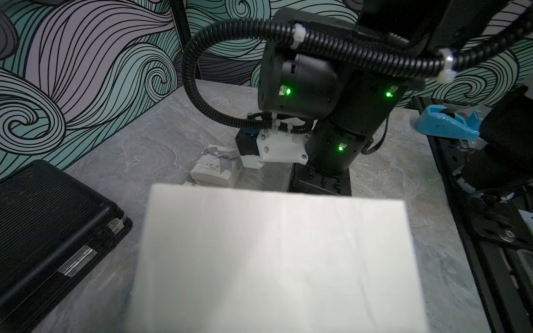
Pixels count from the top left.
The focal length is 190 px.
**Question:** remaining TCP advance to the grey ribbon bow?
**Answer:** ~9.6 inches

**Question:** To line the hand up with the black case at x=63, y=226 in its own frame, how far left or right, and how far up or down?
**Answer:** left: 9.7 inches and down: 2.9 inches

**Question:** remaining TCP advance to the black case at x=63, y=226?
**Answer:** ~4.5 inches

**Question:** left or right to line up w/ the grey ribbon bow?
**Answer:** left

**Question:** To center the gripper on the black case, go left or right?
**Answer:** left

